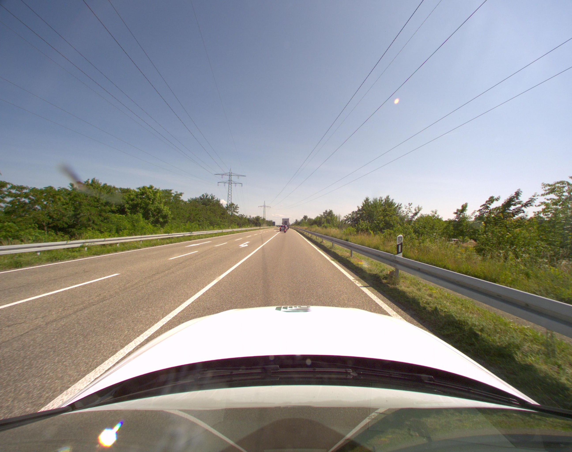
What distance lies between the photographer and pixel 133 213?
24248 mm

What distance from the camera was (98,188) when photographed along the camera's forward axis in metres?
21.6

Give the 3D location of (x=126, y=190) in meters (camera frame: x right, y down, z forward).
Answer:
(-21.39, -4.47, 28.02)

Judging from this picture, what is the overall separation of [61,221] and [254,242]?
15651mm

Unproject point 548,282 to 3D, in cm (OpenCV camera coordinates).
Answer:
(605, 134, 500)

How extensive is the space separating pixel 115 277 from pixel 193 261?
9.93 feet

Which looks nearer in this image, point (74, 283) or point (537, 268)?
point (74, 283)

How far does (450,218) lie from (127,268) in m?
25.3

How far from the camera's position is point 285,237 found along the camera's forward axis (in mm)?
25693

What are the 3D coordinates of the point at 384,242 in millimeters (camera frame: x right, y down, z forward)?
(6302, 1168, 14245)

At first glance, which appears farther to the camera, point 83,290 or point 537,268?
point 537,268

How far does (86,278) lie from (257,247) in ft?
29.1

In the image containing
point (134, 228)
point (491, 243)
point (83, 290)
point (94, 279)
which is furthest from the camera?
point (134, 228)

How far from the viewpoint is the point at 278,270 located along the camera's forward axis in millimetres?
7200

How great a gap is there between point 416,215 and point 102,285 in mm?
30963

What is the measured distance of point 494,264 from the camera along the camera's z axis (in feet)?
21.8

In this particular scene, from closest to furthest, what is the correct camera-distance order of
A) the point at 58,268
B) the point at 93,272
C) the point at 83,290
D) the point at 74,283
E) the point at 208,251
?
the point at 83,290 → the point at 74,283 → the point at 93,272 → the point at 58,268 → the point at 208,251

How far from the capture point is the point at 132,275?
667 cm

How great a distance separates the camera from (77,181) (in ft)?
75.9

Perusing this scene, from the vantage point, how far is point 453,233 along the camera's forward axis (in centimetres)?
2055

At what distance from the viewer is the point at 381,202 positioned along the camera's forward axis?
4323 centimetres

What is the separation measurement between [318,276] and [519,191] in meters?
16.7
